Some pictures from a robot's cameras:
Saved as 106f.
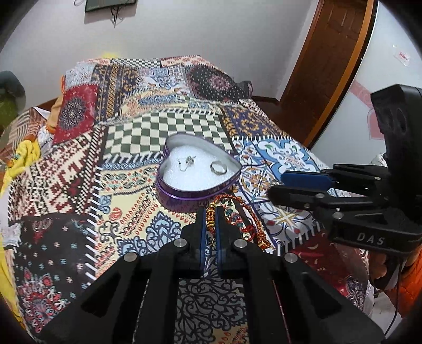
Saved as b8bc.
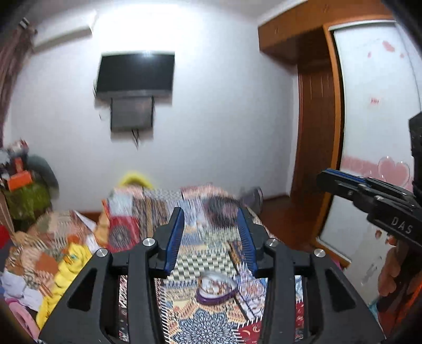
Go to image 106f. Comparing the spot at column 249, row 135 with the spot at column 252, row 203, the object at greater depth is the spot at column 249, row 135.
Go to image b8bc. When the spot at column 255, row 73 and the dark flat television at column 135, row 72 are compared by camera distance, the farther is the spot at column 255, row 73.
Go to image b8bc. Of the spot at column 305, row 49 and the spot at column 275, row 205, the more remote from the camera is the spot at column 275, row 205.
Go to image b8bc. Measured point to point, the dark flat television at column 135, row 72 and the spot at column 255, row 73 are 134.4 centimeters apart.
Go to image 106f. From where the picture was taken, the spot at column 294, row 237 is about 15.3 centimeters away.
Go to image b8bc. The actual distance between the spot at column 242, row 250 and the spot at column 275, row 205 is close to 183.7 centimeters.
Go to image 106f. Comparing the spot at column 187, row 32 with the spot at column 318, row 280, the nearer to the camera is the spot at column 318, row 280.
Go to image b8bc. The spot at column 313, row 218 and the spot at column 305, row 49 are 205.2 centimeters apart.
